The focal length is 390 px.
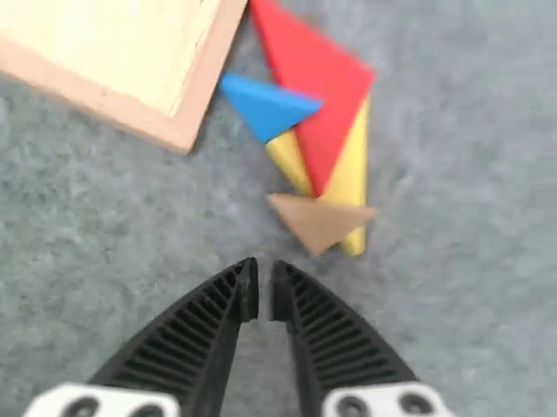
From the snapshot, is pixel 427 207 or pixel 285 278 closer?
pixel 285 278

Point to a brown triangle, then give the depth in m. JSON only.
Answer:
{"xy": [317, 221], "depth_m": 0.176}

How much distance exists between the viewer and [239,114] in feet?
0.577

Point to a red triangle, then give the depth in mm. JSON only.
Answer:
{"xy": [310, 69], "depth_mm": 176}

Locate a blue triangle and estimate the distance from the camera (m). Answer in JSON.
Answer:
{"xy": [261, 106], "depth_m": 0.165}

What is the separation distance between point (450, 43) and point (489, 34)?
0.130 ft

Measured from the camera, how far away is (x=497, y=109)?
0.255m

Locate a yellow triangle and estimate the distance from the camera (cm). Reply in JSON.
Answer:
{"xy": [352, 174], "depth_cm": 18.8}

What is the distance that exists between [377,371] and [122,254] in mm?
110

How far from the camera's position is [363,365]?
85 millimetres

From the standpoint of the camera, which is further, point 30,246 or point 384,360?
point 30,246

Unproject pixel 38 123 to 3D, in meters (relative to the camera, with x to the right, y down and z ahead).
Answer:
(-0.091, -0.031, 0.143)

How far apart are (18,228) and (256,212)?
0.089 metres

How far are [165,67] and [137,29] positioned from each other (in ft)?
0.065

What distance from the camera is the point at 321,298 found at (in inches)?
4.39

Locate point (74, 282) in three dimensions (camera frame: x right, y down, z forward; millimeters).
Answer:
(-79, 27, 145)

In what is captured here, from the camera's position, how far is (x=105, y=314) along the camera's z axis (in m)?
0.148

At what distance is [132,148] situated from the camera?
15.7 cm

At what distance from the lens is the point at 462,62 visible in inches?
9.59

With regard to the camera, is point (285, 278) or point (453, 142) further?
point (453, 142)

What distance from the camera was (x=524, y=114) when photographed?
0.267 metres
